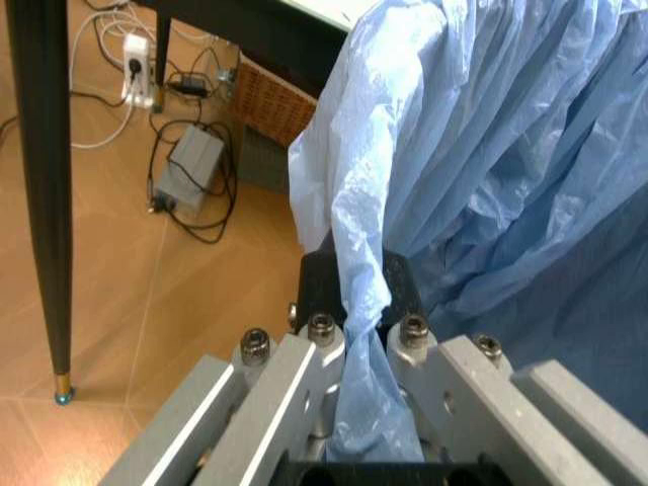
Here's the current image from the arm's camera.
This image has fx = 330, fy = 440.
> What depth does the camera see the spot at pixel (x=52, y=374) at?
(A) 72.9 cm
(B) 116.5 cm
A
> Of the spot at pixel (x=54, y=166) and the spot at pixel (x=129, y=415), which lies nearer to the camera?
(A) the spot at pixel (x=129, y=415)
(B) the spot at pixel (x=54, y=166)
B
> If you stretched a string from the spot at pixel (x=246, y=71) straight to the spot at pixel (x=103, y=105), how long would it be?
(A) 105.2 cm
(B) 212.9 cm
(C) 25.7 cm
(D) 52.0 cm
D
> So how far away from us is the spot at pixel (x=156, y=178) in this picture?
(A) 59.9 cm
(B) 105.1 cm
B
